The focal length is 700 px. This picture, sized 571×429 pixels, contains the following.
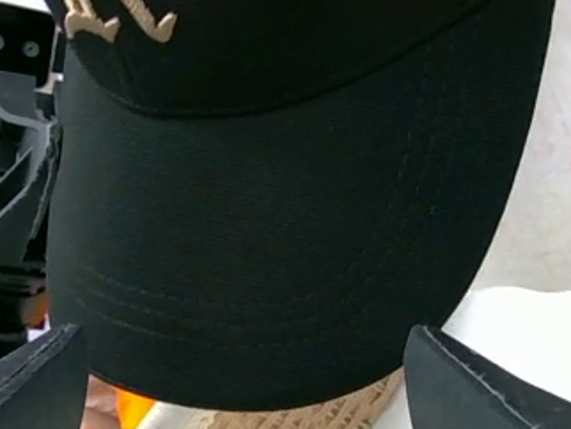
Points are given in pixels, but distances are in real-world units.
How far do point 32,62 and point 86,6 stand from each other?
0.251 m

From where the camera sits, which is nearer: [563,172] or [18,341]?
[563,172]

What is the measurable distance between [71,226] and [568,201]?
0.140m

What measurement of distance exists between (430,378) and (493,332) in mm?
463

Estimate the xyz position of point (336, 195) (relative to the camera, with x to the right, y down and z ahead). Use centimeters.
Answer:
(1.1, -0.4, 16.2)

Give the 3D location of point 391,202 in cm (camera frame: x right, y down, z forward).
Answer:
(2.4, -0.3, 16.2)

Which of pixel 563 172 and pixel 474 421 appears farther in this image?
pixel 563 172

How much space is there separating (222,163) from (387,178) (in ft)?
0.125

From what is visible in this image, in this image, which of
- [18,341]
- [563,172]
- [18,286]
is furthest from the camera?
[18,341]

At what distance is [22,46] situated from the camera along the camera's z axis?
36.5 centimetres

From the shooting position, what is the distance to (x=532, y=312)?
1.795 feet

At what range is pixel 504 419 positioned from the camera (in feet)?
0.298

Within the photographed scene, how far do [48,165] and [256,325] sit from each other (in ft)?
0.390

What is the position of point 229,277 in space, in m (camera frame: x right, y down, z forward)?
(-0.014, 0.015, 0.170)

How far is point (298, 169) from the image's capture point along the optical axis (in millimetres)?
161

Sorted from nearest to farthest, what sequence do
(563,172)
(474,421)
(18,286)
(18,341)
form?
(474,421)
(563,172)
(18,286)
(18,341)

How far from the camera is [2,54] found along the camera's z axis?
0.362 meters

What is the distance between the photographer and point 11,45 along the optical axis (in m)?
0.362

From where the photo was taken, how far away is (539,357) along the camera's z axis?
20.37 inches

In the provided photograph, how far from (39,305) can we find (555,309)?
374 mm

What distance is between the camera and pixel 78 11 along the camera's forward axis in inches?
5.56

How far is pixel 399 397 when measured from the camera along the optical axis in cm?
59.4
